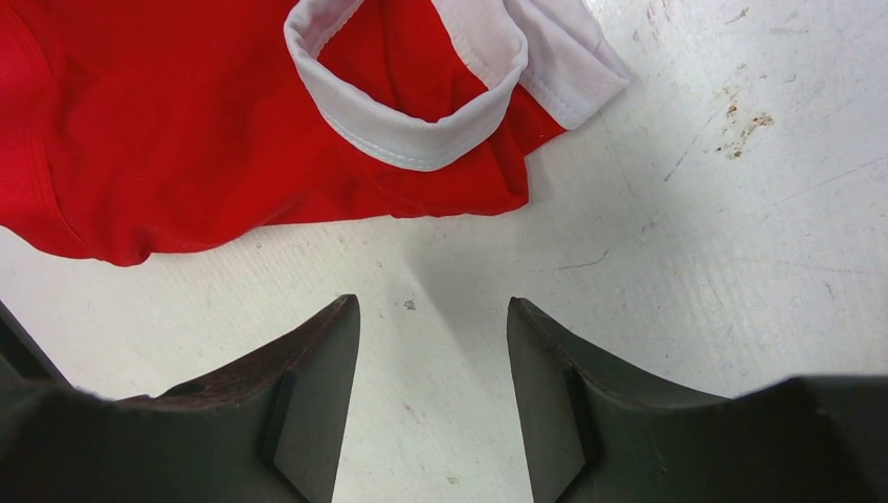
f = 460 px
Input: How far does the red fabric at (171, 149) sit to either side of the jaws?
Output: 3.5 inches to the left.
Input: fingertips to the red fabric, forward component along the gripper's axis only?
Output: 1.7 inches.
